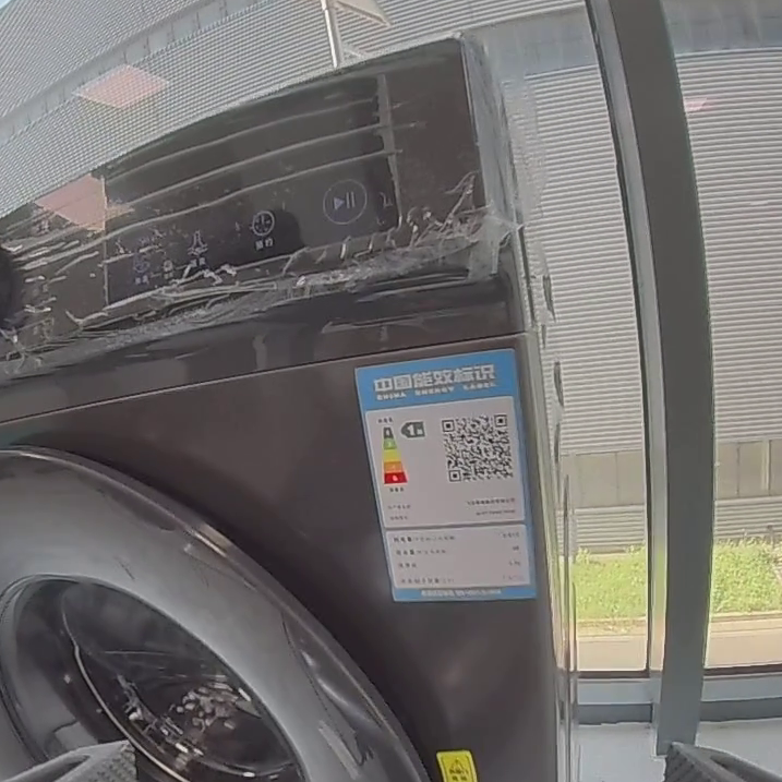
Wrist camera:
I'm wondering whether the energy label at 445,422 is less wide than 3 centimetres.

no

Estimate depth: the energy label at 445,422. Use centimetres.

about 22.8 centimetres

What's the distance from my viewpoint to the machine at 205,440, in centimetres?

about 26.5 centimetres

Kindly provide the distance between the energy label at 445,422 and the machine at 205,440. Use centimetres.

about 11.7 centimetres

